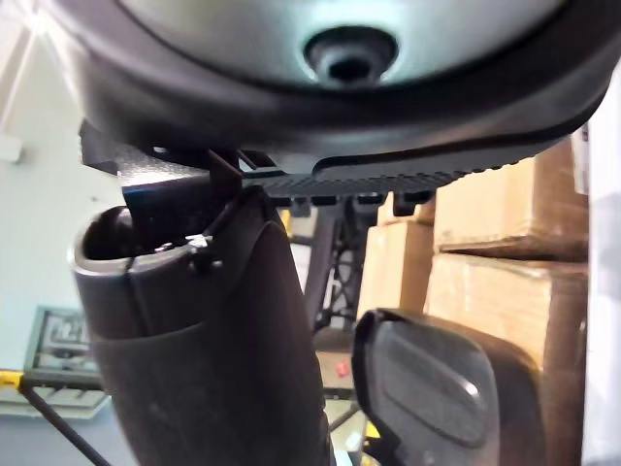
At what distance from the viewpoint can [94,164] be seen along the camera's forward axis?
0.210ft

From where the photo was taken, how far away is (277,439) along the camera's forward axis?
0.071 m

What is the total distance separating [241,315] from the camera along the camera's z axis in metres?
0.059

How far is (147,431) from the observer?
0.061 m

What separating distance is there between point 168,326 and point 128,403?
0.023 m

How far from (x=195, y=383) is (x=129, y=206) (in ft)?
0.125

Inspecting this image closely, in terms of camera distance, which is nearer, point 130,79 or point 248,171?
point 130,79

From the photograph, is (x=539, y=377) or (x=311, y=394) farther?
(x=539, y=377)

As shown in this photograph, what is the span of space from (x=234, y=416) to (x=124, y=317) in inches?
1.22

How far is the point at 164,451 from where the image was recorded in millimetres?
63

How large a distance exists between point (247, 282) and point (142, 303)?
0.019 meters

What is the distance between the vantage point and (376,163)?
6.8 cm

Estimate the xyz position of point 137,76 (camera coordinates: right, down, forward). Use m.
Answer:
(-0.030, -0.027, 0.048)

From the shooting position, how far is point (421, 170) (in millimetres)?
71

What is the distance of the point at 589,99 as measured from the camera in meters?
0.054

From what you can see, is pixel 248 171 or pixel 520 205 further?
pixel 520 205

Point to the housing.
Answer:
[445, 389]

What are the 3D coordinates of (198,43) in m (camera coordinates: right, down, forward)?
(-0.018, -0.030, 0.045)
